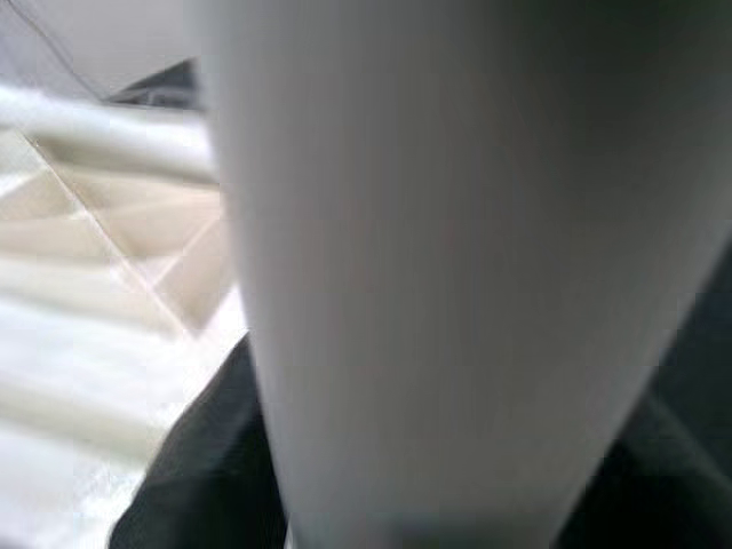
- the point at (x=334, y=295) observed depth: 5 centimeters
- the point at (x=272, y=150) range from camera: 4 centimeters
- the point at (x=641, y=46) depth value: 3 centimeters
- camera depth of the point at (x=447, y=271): 4 centimeters
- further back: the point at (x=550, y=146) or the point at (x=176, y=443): the point at (x=176, y=443)
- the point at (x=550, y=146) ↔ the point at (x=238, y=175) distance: 3 centimeters
